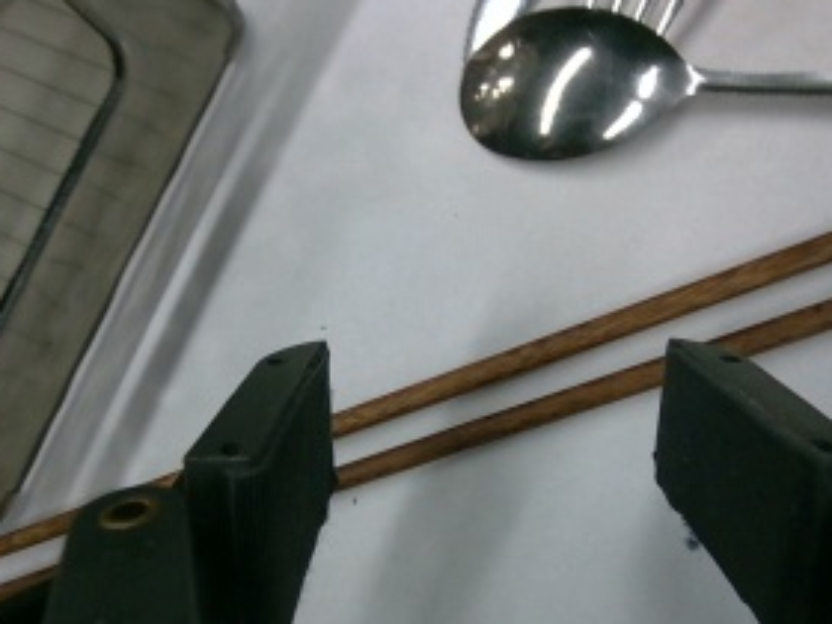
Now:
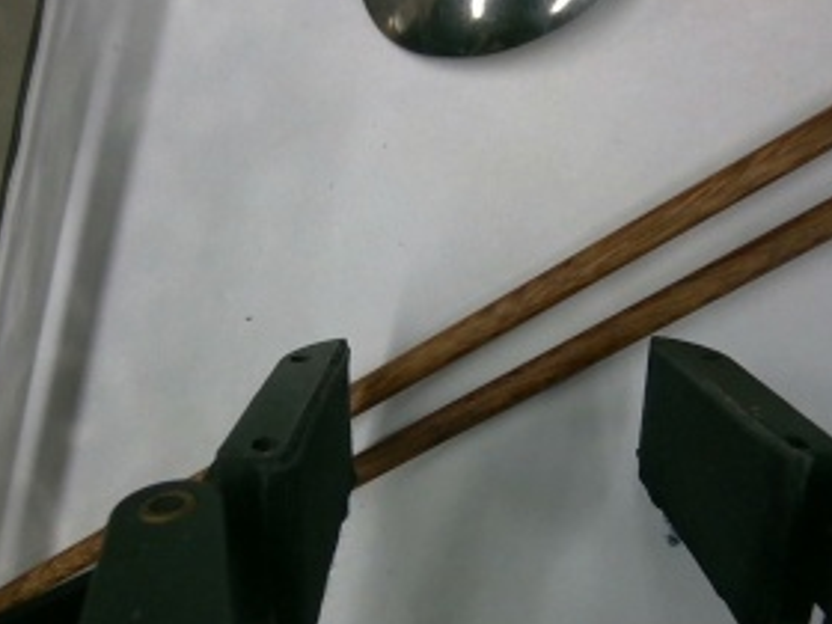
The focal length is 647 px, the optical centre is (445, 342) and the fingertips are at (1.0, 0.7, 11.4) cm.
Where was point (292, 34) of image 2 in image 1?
[402, 122]
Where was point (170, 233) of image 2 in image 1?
[276, 251]
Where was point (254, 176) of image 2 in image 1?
[351, 220]
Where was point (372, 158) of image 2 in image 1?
[444, 222]
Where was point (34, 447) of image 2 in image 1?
[127, 400]
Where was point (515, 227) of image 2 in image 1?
[547, 292]
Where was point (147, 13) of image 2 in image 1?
[296, 90]
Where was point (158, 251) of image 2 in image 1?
[264, 263]
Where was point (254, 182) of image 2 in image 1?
[350, 224]
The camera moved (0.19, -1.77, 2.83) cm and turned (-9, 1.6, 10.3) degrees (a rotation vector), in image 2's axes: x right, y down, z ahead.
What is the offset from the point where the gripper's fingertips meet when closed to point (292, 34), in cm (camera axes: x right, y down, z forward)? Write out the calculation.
Same point in image 1: (402, 122)
Lens distortion: small
With the camera's turn undone = (402, 122) rotated by (9, -1.6, -10.3) degrees = (329, 15)
Shift in x = 329 - 292 = 37 px
Pixels from centre = 329 - 445 = -116 px
Depth = (focal length × move right - pixels from centre × move ahead) / shift = (647 × 0.19 - (-116) × 2.83) / 37 = (122.93 - (-328.28)) / 37 = 451.21 / 37 = 12.2 cm
Right of the camera = (x - centre x) × depth / focal length = (292 - 445) × 12.2 / 647 = -2.9 cm
Down from the camera = (y - centre y) × depth / focal length = (34 - 342) × 12.2 / 647 = -5.8 cm
Offset = (right, down, depth) - fingertips = (-2.9, -5.8, 12.2) - (1.0, 0.7, 11.4) = (-3.9, -6.5, 0.8) cm
Between the fingers? no
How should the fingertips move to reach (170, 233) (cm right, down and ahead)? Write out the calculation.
Same point in image 1: (276, 251)
Lens distortion: small
With the camera's turn undone = (276, 251) rotated by (9, -1.6, -10.3) degrees = (227, 179)
Shift in x = 227 - 170 = 57 px
Pixels from centre = 227 - 445 = -218 px
Depth = (focal length × move right - pixels from centre × move ahead) / shift = (647 × 0.19 - (-218) × 2.83) / 57 = (122.93 - (-616.94)) / 57 = 739.87 / 57 = 13.0 cm
Right of the camera = (x - centre x) × depth / focal length = (170 - 445) × 13.0 / 647 = -5.5 cm
Down from the camera = (y - centre y) × depth / focal length = (233 - 342) × 13.0 / 647 = -2.2 cm
Offset = (right, down, depth) - fingertips = (-5.5, -2.2, 13.0) - (1.0, 0.7, 11.4) = (-6.5, -2.9, 1.6) cm
Between the fingers? no
